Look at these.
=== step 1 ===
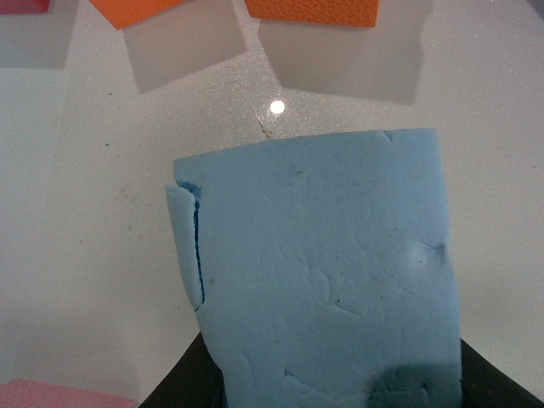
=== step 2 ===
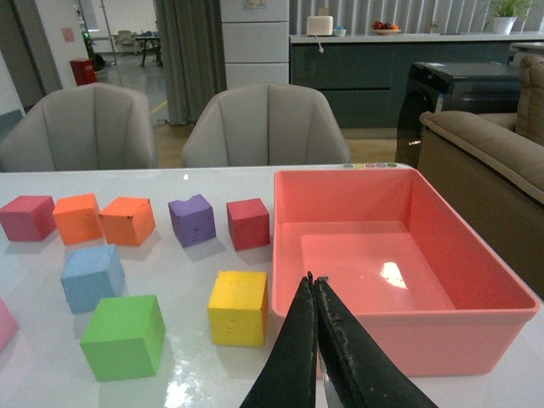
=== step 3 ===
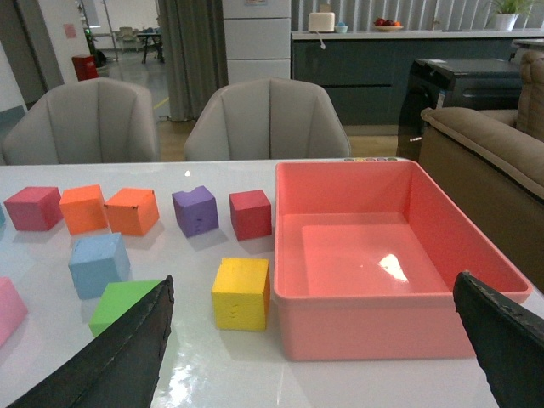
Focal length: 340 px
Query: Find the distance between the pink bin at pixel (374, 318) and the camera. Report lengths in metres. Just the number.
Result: 0.337
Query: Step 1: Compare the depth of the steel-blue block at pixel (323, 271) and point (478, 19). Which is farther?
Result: point (478, 19)
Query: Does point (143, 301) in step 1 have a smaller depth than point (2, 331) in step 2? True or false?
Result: True
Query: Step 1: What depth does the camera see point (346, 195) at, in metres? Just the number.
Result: 0.067
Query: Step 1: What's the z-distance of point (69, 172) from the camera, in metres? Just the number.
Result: 0.182
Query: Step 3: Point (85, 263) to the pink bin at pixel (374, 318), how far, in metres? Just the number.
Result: 0.357
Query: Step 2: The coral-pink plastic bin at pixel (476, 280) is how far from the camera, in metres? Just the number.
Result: 0.399
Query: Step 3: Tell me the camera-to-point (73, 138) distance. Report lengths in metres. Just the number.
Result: 1.036
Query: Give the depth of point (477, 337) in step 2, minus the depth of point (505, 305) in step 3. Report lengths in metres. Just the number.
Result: 0.246
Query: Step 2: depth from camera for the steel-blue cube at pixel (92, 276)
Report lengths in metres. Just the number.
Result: 0.423
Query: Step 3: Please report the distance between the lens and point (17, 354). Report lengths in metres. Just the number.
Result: 0.390
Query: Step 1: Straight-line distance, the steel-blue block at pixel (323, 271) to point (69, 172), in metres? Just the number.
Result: 0.170
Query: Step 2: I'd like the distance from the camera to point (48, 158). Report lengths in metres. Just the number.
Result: 1.030
